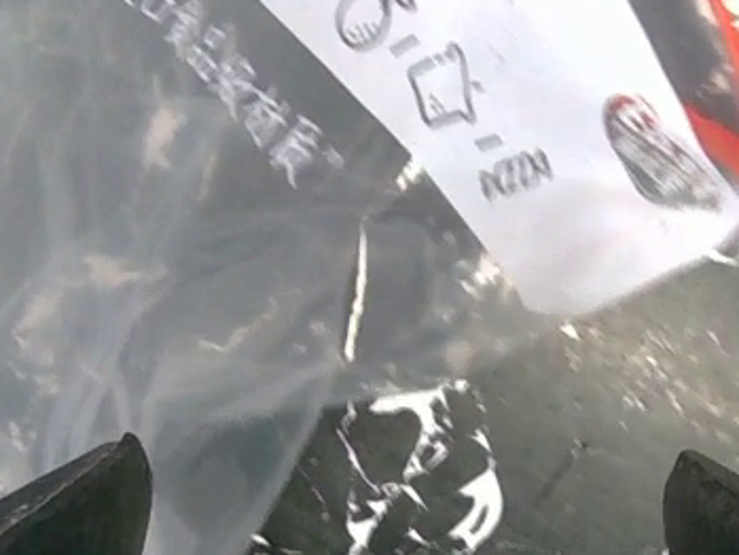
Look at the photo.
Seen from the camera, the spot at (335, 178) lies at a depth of 22.1 cm.
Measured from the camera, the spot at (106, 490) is 13.3 cm away.
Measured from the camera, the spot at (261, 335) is 23.8 cm away.
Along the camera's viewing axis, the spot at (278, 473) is 25.2 cm out.
